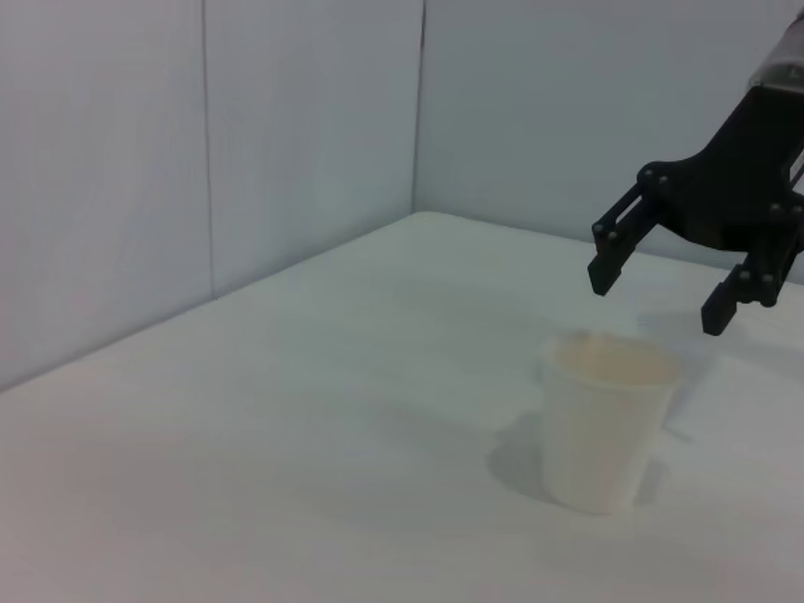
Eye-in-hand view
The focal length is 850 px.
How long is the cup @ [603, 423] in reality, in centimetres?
9.9

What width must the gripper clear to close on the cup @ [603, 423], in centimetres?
6.5

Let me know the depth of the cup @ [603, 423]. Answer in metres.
0.436

